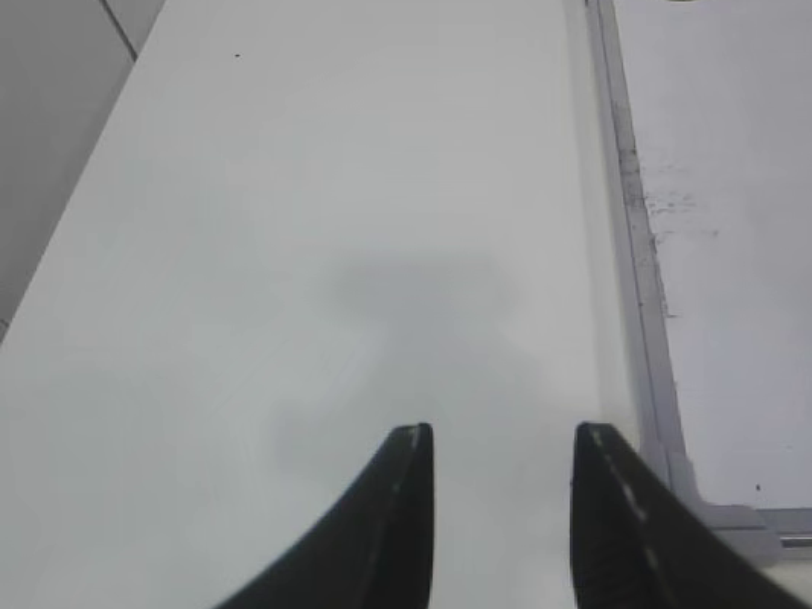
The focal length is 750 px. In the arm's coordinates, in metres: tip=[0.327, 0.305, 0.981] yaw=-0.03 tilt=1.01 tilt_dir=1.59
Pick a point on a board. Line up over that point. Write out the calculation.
Board: at (792, 215)
Going straight down, the gripper lands: below the image
Offset right in the image ≈ 0.138 m
Offset up in the image ≈ 0.214 m
Image right, in the arm's axes = (cos(yaw), sin(yaw)) = (cos(-0.03), sin(-0.03)) = (1.000, -0.030)
Image up, in the arm's axes = (-sin(yaw), cos(yaw)) = (0.030, 1.000)
Move = offset right * image right + offset up * image up = 0.138 * (1.000, -0.030) + 0.214 * (0.030, 1.000) = (0.144, 0.210) m
Goal = tip + move = (0.327, 0.305) + (0.144, 0.210) = (0.471, 0.515) m
Length of the move = sqrt(0.144^2 + 0.210^2) = 0.255 m
Lined up before moving (within 0.02 m)? 0.255 >= 0.02, so no
